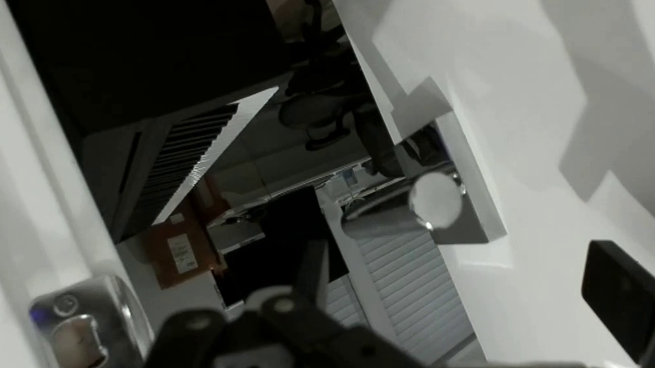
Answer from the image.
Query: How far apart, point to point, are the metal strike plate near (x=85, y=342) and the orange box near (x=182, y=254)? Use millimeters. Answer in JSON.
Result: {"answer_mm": 2540}
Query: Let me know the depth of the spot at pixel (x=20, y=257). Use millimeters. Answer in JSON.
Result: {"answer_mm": 233}
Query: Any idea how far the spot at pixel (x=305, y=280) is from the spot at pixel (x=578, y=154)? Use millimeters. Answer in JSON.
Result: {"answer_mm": 117}
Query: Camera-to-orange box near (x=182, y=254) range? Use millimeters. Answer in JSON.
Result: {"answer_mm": 2660}
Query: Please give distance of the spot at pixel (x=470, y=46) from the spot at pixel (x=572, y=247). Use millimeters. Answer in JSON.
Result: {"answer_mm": 100}
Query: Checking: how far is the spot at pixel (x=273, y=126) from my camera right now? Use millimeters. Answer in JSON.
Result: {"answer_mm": 2986}
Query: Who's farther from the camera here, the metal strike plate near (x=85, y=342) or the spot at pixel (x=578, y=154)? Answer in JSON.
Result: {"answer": "metal strike plate near (x=85, y=342)"}
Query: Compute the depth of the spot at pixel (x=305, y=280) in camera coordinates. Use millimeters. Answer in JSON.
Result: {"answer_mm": 129}
